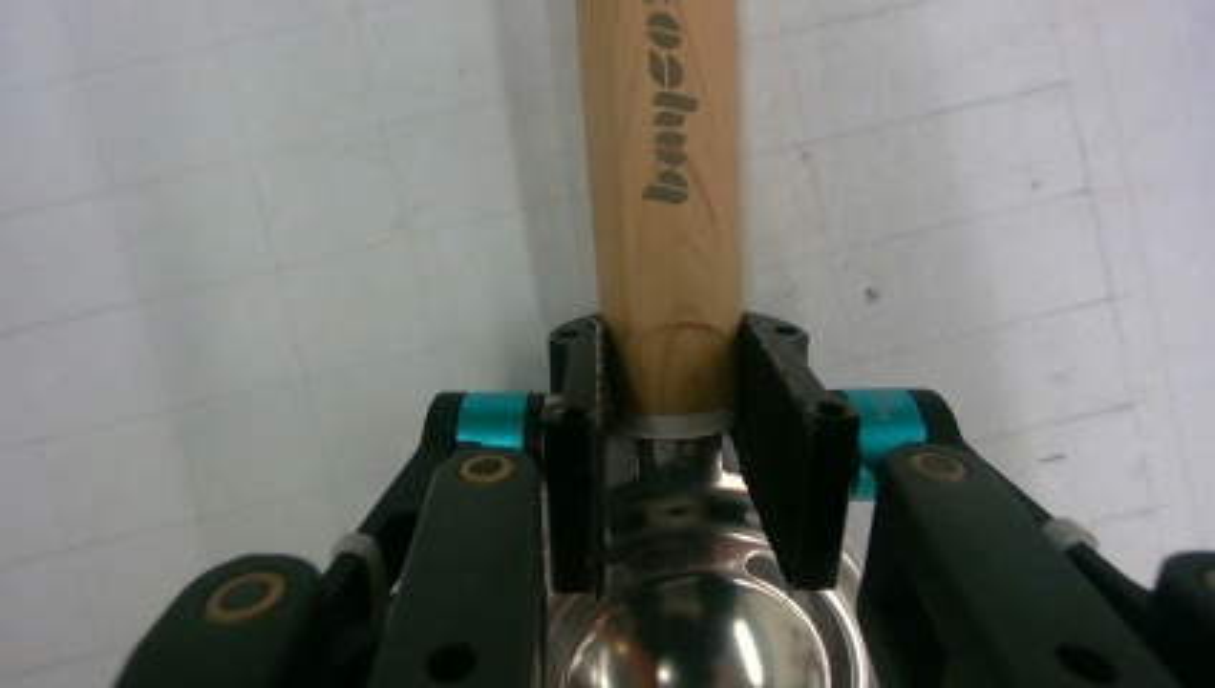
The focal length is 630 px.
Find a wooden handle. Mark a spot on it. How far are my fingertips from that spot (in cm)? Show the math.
Where the fingertips would meet: at (656, 379), depth ~ 11.2 cm
Wooden handle: at (660, 44), depth ~ 7.8 cm
Forward = object depth - fingertip depth = 7.8 - 11.2 = -3.4 cm
Right of the fingertips ~ -0.2 cm
Down from the fingertips ~ -4.4 cm
Distance = sqrt(forward**2 + right**2 + down**2) = sqrt((-3.4)**2 + (-0.2)**2 + (-4.4)**2) = 5.6 cm
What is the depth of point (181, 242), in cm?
10.7
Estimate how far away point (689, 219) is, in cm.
8.0
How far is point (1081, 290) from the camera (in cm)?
11.1
